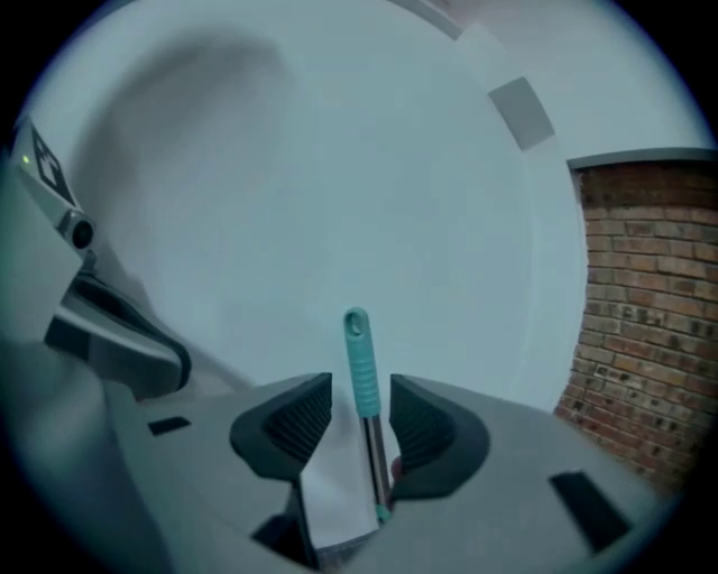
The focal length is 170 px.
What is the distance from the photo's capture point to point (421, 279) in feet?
0.625

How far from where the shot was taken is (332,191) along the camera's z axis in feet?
0.463

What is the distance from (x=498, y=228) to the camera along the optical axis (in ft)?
0.833

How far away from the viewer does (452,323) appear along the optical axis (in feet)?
0.694

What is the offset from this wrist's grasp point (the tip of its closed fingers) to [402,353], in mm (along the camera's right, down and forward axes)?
(55, 22, 77)

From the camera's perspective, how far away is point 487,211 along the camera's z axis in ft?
0.800

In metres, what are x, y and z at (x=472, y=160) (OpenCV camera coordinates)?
(0.205, -0.231, 0.230)

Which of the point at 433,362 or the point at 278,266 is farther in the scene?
the point at 433,362

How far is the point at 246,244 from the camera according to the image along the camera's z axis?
11.9cm

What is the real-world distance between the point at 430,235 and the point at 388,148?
11.4 centimetres

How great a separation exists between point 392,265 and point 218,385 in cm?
20.2

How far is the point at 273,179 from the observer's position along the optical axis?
0.399 feet

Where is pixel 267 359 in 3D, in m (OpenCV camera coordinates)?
(-0.080, 0.062, 0.129)

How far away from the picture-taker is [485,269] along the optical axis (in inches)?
9.31

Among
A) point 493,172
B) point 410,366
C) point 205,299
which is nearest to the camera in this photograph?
point 205,299

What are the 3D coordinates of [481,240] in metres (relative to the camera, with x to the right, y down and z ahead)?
(0.197, -0.077, 0.234)

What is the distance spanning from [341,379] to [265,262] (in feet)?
0.429

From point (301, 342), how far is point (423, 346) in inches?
5.62

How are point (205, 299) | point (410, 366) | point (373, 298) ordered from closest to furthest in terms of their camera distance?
point (205, 299), point (373, 298), point (410, 366)

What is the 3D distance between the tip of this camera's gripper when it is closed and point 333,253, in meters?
0.093

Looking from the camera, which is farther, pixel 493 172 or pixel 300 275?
pixel 493 172

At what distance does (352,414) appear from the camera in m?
0.167

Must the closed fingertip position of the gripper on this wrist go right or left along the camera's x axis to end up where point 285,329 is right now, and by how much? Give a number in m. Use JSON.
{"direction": "left", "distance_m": 0.056}

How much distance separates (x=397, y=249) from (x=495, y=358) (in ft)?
0.957

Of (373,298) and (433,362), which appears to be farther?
(433,362)

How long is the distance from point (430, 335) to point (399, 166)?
0.206m

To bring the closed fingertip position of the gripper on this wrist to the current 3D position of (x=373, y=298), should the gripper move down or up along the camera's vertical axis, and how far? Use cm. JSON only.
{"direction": "up", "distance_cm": 4.2}
